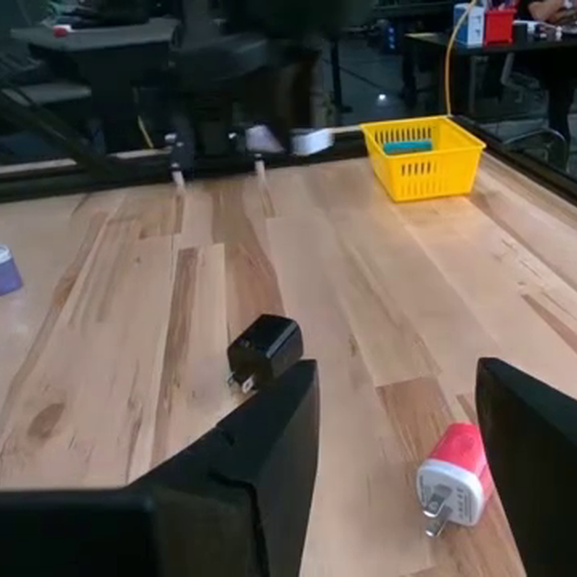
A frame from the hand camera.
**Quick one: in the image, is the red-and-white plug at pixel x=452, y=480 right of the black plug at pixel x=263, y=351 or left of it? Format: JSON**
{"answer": "right"}

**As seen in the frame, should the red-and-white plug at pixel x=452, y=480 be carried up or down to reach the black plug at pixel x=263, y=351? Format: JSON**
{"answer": "up"}

